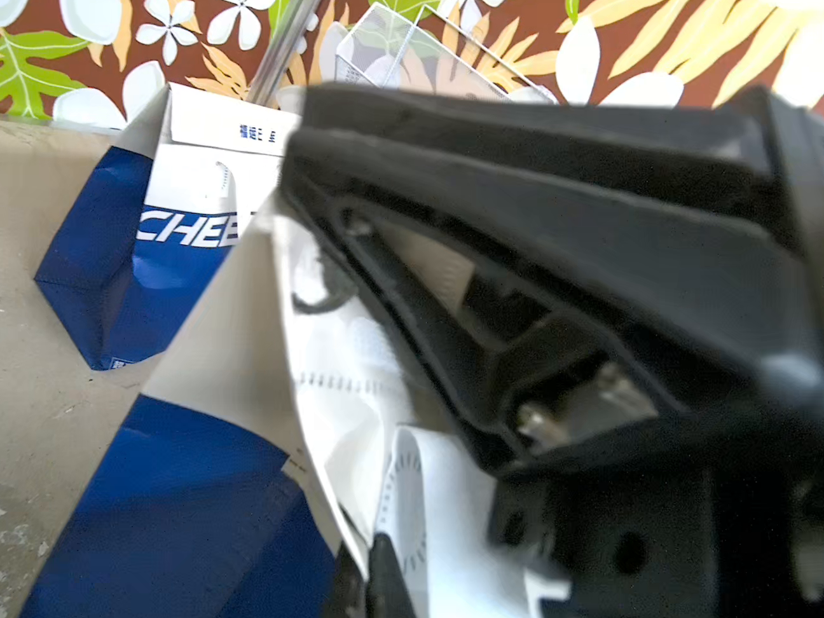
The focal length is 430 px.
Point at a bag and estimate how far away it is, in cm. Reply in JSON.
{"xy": [177, 187], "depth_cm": 32.9}
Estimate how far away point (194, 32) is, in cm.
68.0
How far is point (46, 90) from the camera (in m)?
0.594
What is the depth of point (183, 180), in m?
0.328
